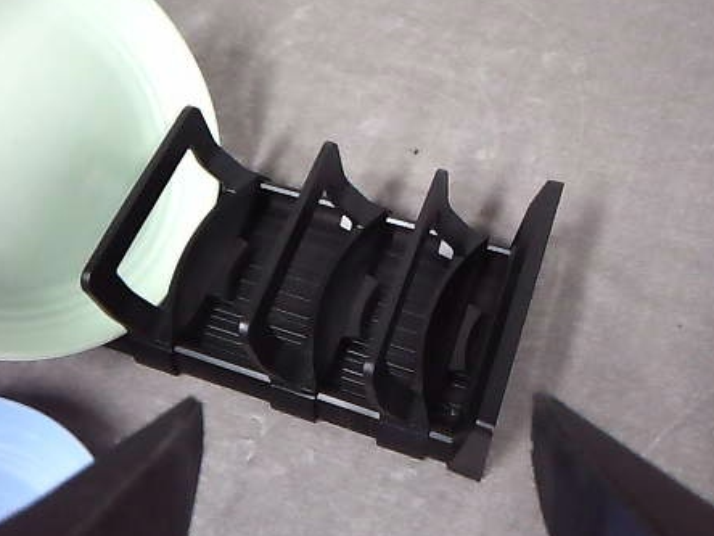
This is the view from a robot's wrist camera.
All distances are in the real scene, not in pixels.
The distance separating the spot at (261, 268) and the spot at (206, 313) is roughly 4cm.
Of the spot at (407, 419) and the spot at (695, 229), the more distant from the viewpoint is the spot at (695, 229).
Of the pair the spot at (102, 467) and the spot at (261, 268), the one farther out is the spot at (261, 268).
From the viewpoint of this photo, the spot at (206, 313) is 37cm away.
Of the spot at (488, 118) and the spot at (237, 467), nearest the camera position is the spot at (237, 467).
